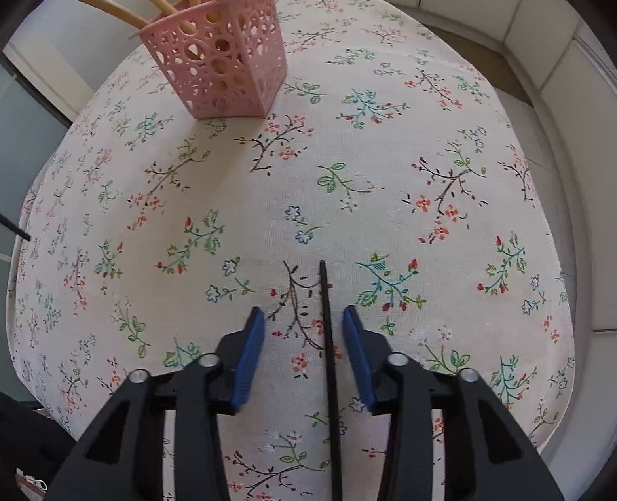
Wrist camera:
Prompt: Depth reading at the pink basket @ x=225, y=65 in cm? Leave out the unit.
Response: 12.0

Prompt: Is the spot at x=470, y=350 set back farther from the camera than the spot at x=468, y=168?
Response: No.

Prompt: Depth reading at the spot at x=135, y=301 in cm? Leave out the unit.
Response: 14.8

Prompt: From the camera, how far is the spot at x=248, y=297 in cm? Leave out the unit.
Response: 14.1

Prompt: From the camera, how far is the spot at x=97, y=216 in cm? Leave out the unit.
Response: 17.2

